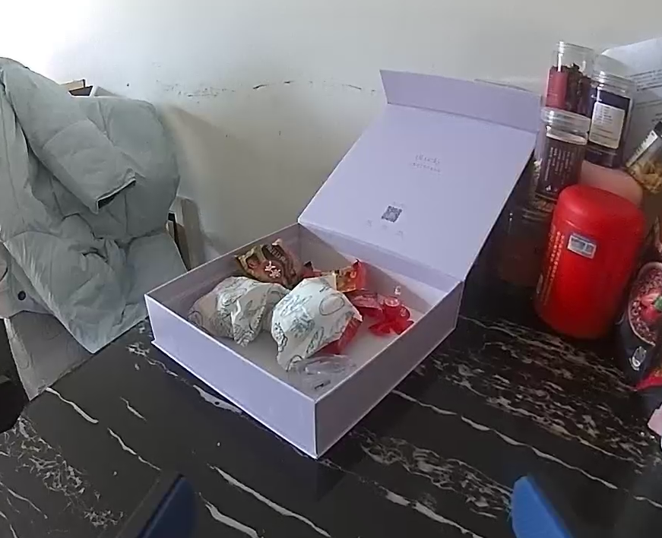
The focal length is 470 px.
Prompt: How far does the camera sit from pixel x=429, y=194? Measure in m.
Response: 0.525 m

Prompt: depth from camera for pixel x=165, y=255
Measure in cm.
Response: 104.3 cm

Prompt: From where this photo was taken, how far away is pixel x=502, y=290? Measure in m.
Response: 0.560 m

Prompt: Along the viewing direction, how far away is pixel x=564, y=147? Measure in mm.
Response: 466 mm

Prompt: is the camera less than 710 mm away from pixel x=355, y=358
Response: Yep

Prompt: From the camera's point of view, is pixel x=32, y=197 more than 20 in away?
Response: Yep

